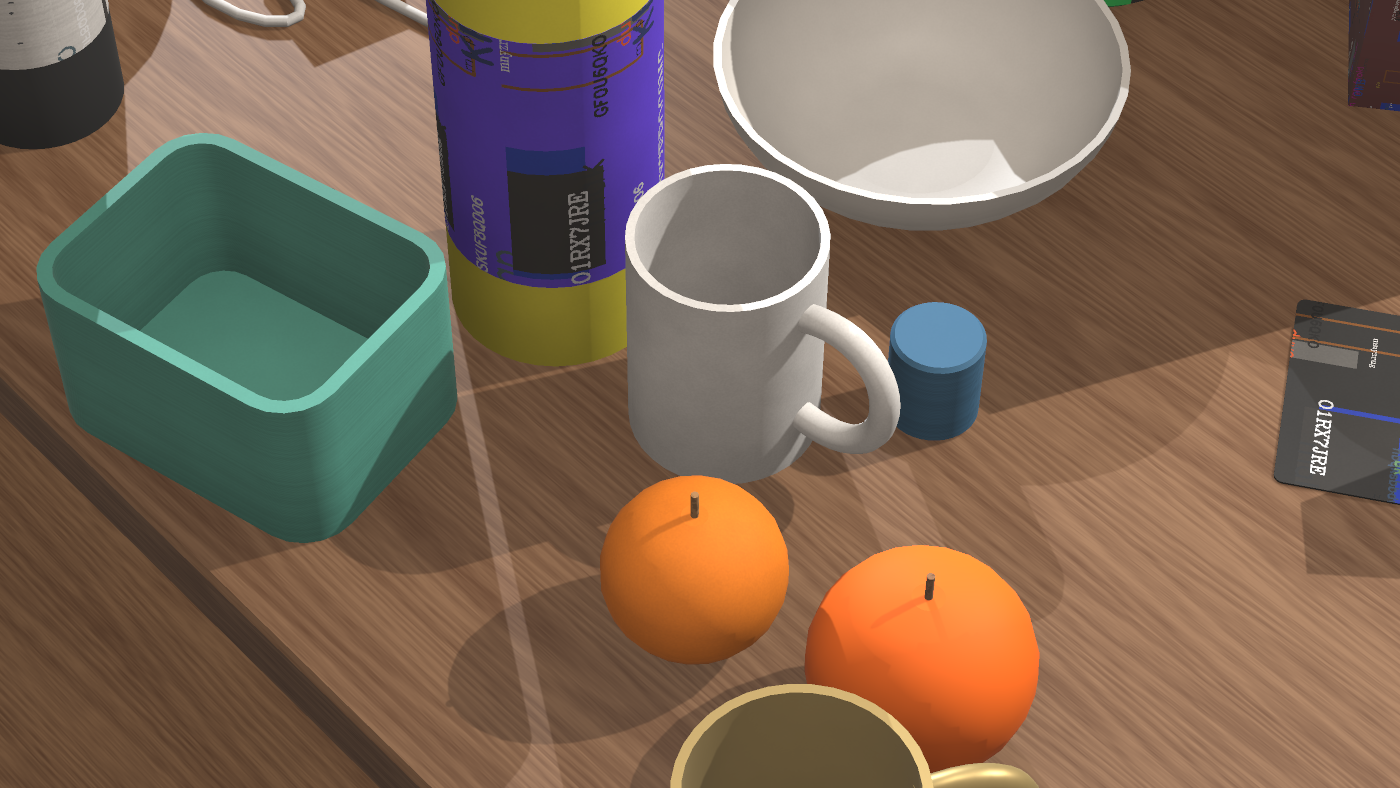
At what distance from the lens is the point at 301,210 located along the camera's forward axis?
96.5 cm

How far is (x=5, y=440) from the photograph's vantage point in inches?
69.41

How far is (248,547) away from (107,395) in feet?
0.227

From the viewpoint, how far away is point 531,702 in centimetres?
89.9

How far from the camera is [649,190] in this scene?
3.043ft

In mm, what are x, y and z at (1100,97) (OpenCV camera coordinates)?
(146, -108, 1042)

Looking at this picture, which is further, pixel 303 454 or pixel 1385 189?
pixel 1385 189

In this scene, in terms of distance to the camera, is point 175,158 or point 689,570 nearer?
point 689,570

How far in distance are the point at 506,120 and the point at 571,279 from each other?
0.075 meters

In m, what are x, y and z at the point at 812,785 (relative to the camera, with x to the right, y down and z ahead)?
(0.033, 0.116, 0.844)

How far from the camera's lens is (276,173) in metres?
0.960

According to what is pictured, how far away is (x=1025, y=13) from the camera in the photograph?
107.8cm

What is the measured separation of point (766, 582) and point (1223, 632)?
6.07 inches

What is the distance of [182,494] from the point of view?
3.127ft

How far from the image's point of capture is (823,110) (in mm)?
1070

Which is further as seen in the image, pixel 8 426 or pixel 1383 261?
pixel 8 426

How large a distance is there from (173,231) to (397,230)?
0.094 m
